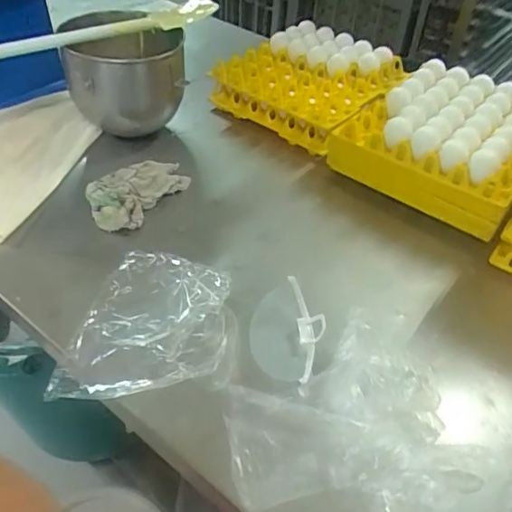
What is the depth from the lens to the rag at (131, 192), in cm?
78.2
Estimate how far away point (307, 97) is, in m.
0.929
